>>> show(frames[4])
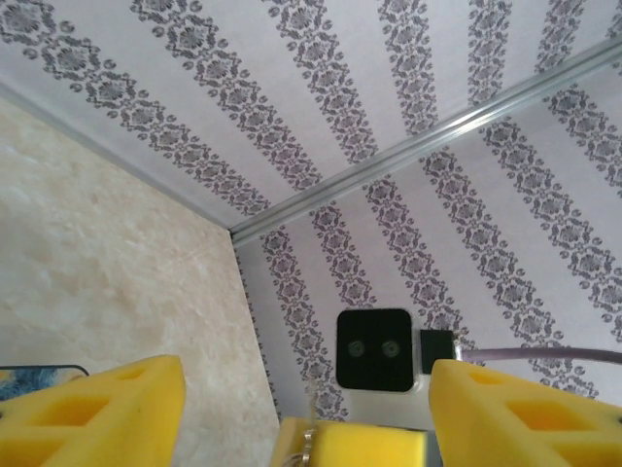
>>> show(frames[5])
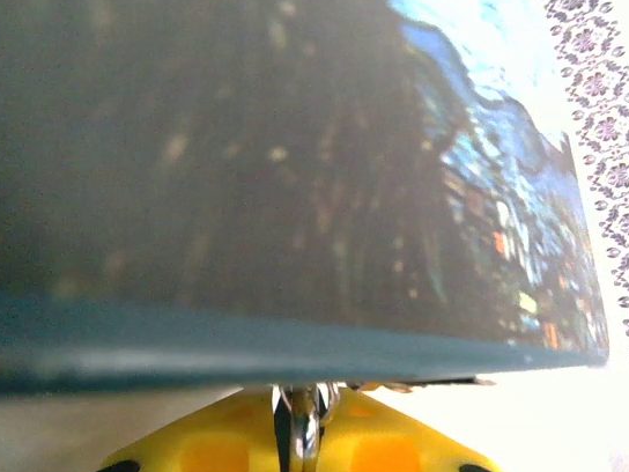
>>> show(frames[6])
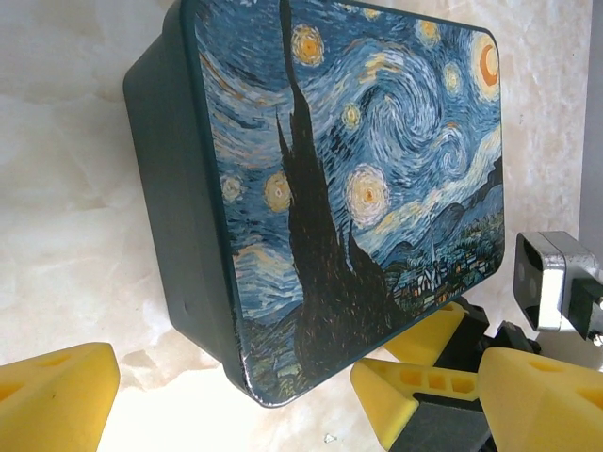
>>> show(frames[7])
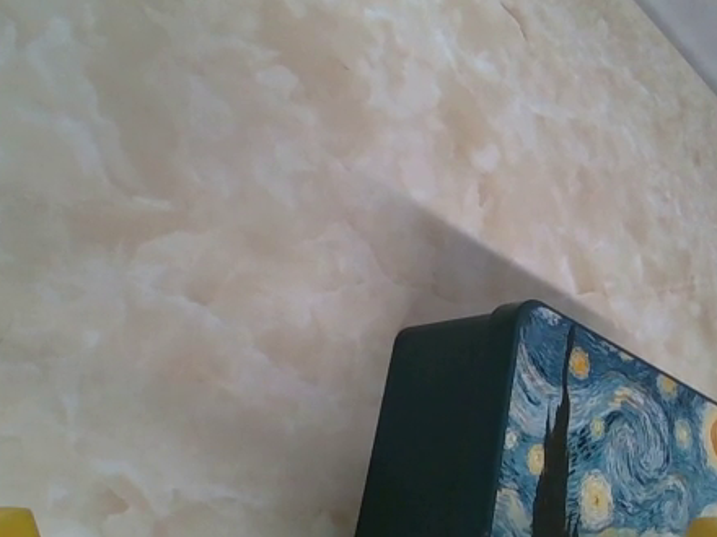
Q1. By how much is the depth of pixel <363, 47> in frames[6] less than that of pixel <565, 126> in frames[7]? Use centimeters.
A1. 28.9 cm

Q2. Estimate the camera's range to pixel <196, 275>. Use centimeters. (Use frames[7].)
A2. 24.6 cm

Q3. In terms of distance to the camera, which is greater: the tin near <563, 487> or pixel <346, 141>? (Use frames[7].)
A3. pixel <346, 141>

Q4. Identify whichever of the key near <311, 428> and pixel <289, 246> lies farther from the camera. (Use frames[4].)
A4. pixel <289, 246>

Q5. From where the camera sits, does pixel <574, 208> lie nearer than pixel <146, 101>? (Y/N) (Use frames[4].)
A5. N

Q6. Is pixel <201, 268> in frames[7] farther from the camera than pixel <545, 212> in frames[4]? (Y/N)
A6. N

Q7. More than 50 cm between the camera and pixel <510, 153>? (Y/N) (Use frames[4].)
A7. Y

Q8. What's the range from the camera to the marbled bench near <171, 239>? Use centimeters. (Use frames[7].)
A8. 24.3 cm

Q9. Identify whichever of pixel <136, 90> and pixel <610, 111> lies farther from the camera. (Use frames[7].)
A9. pixel <610, 111>

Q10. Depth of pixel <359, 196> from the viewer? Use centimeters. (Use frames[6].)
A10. 13.4 cm

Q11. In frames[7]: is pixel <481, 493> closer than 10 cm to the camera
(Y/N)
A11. N

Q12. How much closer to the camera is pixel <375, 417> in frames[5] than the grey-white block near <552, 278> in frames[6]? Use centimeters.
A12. 9.5 cm

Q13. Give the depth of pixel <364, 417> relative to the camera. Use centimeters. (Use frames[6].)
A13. 25.9 cm

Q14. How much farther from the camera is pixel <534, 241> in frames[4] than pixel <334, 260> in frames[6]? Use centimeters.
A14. 57.5 cm

